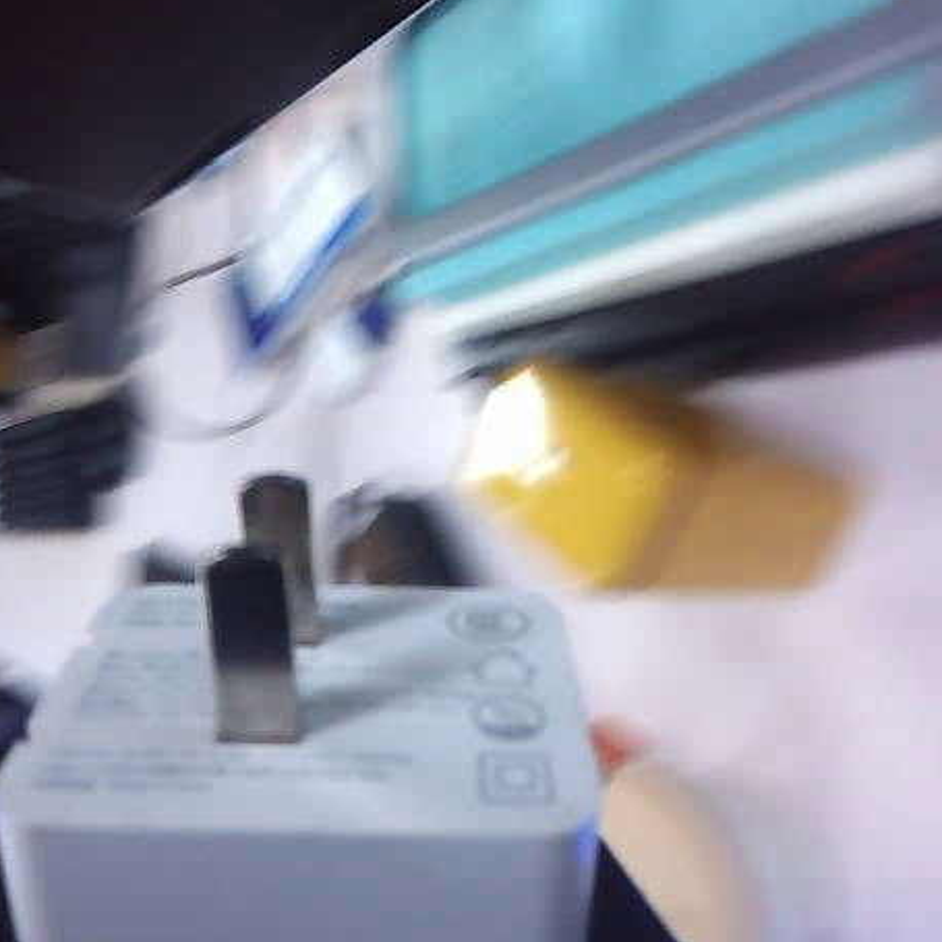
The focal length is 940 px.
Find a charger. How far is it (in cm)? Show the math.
Location: (311, 781)
Edges: (40, 710), (582, 710)
Size in the image = 582 - 40 = 542 px
Real size ≈ 4.6 cm
Depth = focal length * real size / size in the image = 940 * 4.6 / 542 = 8.0 cm
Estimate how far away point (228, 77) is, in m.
0.375
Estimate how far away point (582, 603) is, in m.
0.497
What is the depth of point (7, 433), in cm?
121.4
